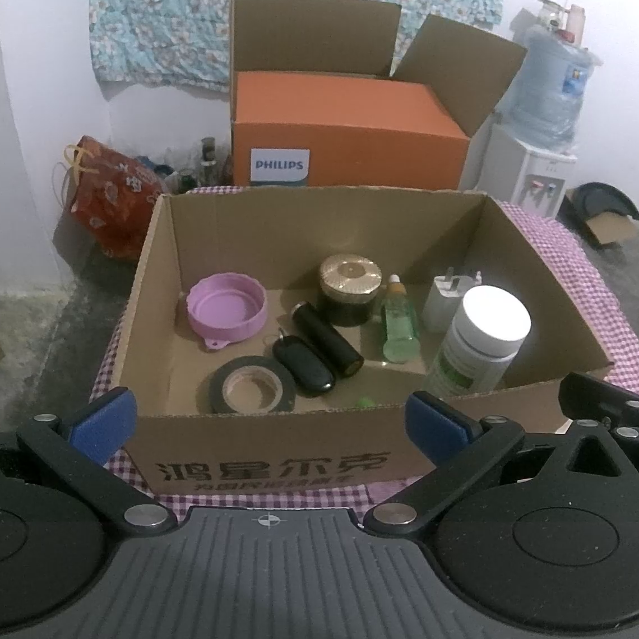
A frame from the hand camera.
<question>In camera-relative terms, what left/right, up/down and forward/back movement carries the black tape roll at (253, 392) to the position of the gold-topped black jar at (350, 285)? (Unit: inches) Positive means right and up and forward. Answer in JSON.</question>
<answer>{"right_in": 3.1, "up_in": 3.3, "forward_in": 1.5}</answer>
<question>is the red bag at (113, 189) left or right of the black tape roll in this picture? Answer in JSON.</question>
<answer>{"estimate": "left"}</answer>
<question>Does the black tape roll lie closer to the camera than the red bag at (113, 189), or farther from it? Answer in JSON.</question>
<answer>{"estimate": "closer"}</answer>
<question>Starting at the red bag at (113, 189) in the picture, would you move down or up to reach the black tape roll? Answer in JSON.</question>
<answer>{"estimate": "down"}</answer>
